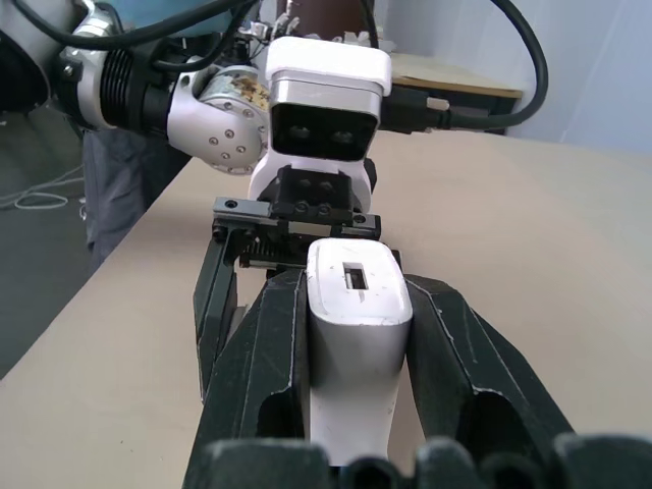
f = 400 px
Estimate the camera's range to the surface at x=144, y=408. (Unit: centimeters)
Approximately 15.5 centimeters.
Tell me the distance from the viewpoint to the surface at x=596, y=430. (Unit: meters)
Approximately 0.168 meters.
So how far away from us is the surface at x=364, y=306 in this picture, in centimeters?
Approximately 8.2 centimeters.
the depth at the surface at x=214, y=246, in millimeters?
Approximately 164 millimeters.
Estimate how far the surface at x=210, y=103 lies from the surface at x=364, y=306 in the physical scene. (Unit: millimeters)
Approximately 189 millimeters.
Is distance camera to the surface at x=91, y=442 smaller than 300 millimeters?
Yes.
